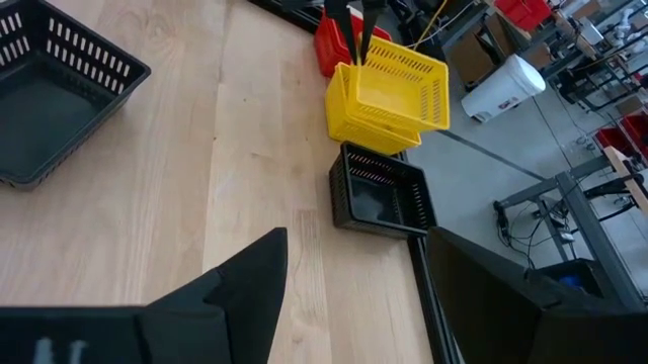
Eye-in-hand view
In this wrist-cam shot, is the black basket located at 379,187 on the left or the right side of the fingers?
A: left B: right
B
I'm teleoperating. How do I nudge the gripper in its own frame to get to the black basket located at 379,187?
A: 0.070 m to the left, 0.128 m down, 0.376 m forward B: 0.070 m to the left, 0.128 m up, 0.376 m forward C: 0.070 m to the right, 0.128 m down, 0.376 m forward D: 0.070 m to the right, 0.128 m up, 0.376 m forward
C
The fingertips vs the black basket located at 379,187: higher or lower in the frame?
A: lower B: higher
A
